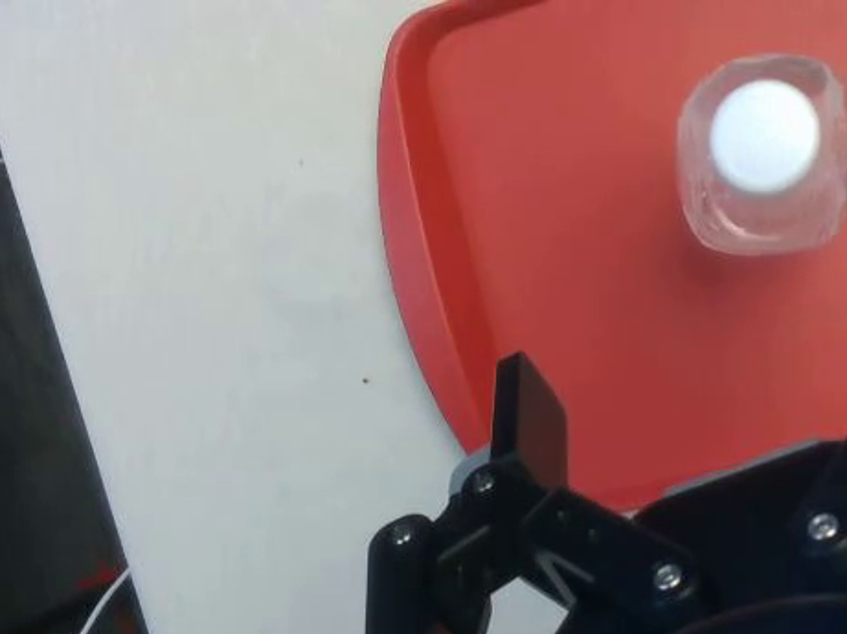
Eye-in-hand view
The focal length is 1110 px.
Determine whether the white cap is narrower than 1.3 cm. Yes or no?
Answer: No.
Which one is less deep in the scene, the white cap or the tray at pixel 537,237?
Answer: The white cap.
